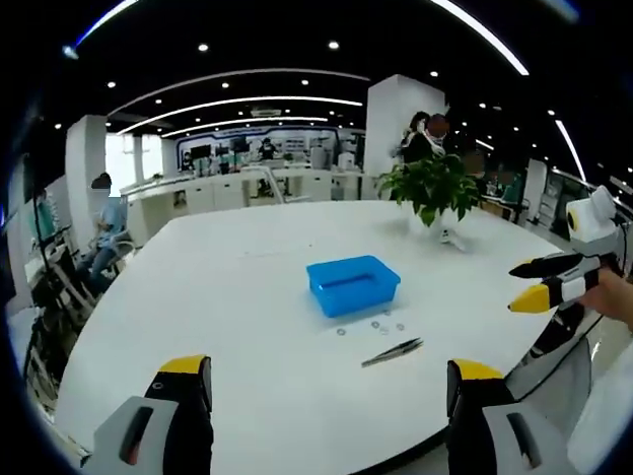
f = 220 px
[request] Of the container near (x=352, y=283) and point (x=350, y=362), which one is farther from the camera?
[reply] the container near (x=352, y=283)
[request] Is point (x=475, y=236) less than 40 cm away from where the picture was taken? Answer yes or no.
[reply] no
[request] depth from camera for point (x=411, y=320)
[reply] 36.0 cm
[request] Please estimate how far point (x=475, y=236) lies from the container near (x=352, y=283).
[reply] 70.4 cm
